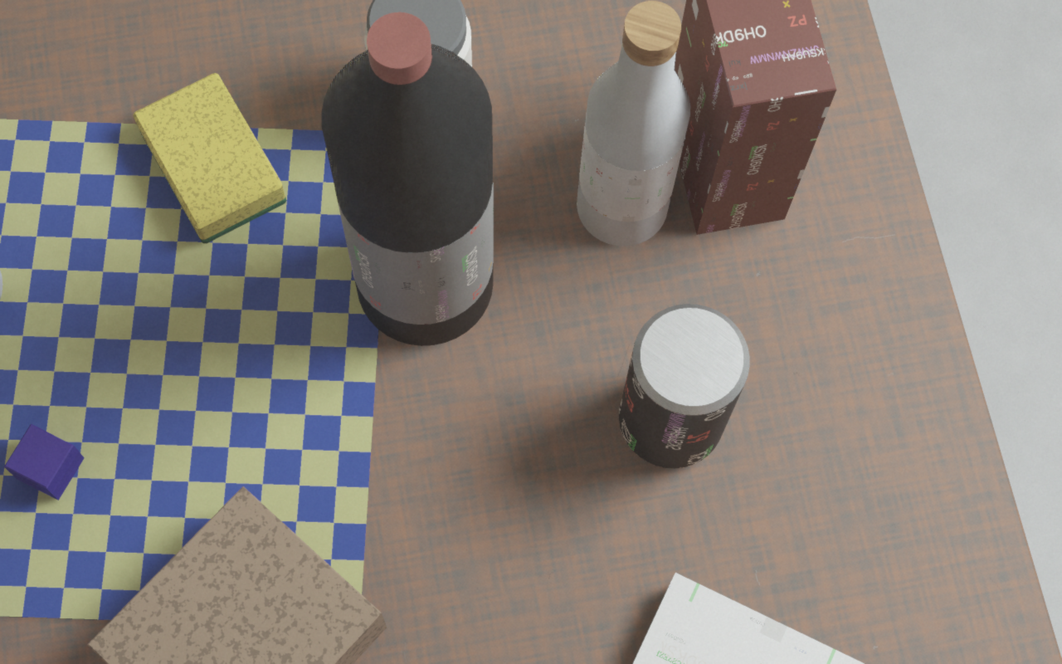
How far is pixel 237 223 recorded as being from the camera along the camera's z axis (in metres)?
1.097

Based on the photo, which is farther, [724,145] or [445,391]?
[445,391]

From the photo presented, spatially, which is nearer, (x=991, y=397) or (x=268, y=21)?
(x=268, y=21)

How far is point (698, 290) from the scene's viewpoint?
3.594 ft

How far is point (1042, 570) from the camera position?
5.411ft

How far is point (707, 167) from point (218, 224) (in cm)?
31.2

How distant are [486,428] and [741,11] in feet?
0.986

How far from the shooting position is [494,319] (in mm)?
1086

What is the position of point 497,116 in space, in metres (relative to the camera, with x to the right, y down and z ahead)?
(-0.022, -0.144, 1.135)

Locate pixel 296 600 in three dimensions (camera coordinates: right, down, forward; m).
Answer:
(-0.134, 0.153, 0.972)

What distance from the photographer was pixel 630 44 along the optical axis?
0.898m

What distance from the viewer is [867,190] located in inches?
44.16

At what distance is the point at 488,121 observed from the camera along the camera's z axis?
2.853 ft

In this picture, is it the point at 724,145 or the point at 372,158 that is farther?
the point at 724,145

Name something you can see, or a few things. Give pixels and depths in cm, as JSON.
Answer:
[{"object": "cube", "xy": [44, 461], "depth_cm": 101.7}]

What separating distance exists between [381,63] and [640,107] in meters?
0.201

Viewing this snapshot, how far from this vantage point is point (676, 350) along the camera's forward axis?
37.49 inches

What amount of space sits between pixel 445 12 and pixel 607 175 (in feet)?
0.467
